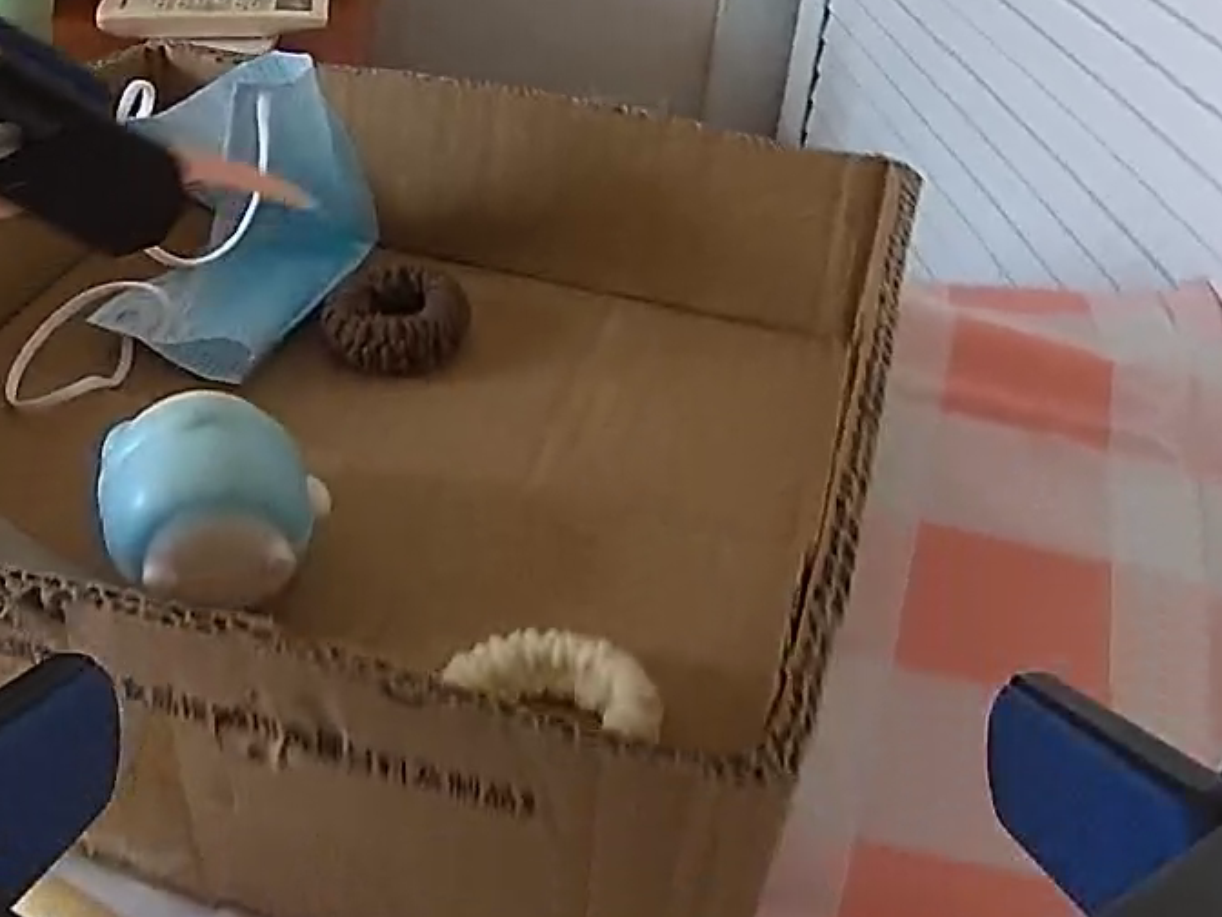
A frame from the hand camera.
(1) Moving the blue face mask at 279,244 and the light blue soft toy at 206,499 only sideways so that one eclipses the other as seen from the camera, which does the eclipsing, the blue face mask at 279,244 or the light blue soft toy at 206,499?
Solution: the light blue soft toy
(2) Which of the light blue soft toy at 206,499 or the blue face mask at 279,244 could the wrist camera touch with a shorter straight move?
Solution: the light blue soft toy
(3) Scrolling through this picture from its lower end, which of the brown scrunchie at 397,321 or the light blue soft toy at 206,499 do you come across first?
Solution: the light blue soft toy
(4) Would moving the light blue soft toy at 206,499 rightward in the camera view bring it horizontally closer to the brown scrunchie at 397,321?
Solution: yes
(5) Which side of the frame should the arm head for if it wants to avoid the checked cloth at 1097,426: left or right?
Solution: left
